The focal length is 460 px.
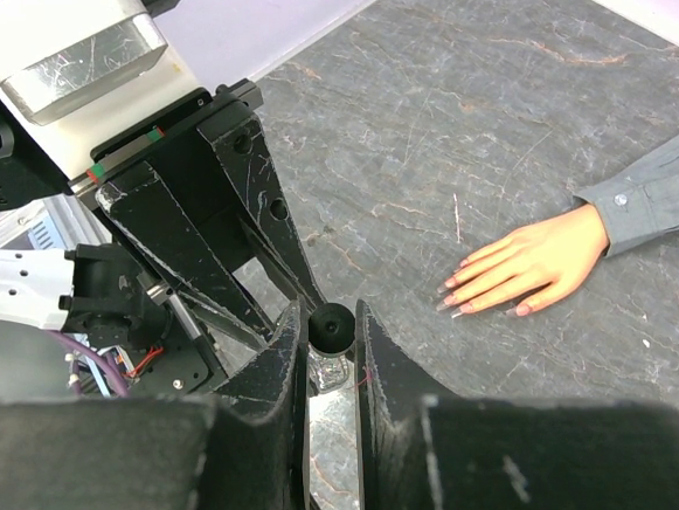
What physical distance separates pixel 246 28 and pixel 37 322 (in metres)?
0.510

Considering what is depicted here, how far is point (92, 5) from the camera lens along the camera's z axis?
0.372 ft

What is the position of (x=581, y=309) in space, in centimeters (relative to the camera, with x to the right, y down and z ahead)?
(25.2, 5.7, 47.3)

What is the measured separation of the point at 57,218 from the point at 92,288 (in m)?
0.292

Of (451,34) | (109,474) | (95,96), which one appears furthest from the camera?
(451,34)

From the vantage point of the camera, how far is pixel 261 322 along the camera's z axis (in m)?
0.197

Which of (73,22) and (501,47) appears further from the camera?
(501,47)

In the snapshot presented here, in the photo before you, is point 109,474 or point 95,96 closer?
point 109,474

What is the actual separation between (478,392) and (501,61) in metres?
0.451

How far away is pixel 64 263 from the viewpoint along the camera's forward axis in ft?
1.336

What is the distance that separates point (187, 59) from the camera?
26.12 inches

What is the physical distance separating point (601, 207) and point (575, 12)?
35.5cm

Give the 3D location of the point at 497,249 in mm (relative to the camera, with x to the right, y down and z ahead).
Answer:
(173, -6, 499)

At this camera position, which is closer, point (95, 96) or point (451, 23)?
point (95, 96)

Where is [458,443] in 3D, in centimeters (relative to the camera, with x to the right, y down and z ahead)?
(0.9, 1.4, 3.4)

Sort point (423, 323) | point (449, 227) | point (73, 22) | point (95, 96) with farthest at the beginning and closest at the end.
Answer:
1. point (449, 227)
2. point (423, 323)
3. point (95, 96)
4. point (73, 22)

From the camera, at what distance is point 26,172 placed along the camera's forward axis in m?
0.229

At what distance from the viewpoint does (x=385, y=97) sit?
63.7 centimetres

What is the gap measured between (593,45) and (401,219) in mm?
372

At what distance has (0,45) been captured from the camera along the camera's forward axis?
108mm

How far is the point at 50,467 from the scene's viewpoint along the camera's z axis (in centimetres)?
3.2

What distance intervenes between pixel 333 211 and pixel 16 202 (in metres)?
0.367

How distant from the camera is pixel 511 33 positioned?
649mm
